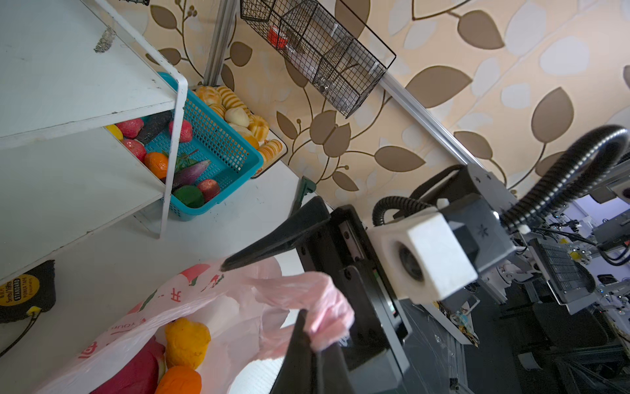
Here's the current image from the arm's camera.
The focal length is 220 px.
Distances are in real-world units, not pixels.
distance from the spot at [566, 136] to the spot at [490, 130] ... 149 mm.
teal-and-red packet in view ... Nope.
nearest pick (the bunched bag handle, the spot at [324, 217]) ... The bunched bag handle.
